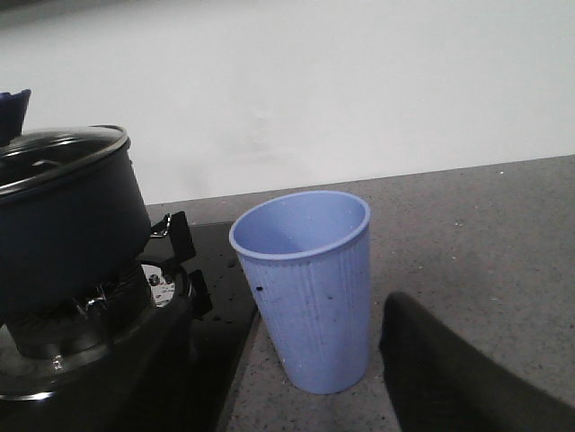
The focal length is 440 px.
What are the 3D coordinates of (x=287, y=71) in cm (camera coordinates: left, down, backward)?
(0.5, -17.0, -55.5)

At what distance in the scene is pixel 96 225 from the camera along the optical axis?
0.959 ft

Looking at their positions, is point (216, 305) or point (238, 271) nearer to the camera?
point (216, 305)

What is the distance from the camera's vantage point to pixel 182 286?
1.295 feet

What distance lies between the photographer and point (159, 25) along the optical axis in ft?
1.805

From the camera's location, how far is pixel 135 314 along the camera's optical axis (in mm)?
360

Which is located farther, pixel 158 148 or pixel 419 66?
pixel 158 148

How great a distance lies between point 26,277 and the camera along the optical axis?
0.893 feet

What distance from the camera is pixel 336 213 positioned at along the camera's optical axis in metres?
0.285

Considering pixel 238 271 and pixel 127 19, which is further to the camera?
pixel 127 19

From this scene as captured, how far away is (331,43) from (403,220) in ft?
0.772

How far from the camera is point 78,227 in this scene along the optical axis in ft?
0.925

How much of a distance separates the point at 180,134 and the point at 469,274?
41.7 cm

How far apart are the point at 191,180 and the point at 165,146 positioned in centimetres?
5.9

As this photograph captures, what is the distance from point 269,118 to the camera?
1.911ft

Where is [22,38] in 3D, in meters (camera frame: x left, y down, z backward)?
(0.347, -0.218, -0.574)

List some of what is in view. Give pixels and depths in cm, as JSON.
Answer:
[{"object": "pale blue ribbed cup", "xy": [309, 289], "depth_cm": 22.8}]

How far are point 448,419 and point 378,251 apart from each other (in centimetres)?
34.1
